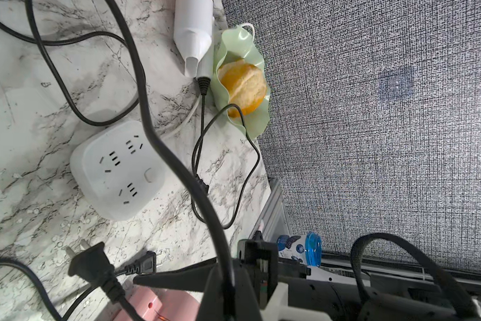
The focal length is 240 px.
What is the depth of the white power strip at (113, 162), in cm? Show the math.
Physical size ≈ 9.9 cm
Endpoints: (97, 134), (141, 209)
Apparent size = √((141 − 97)² + (209 − 134)²) = 87 px
Depth = focal length × physical size / apparent size = 240 × 9.9 / 87 = 27.3 cm
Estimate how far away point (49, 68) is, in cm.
24.1
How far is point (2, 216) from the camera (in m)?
0.206
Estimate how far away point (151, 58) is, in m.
0.363
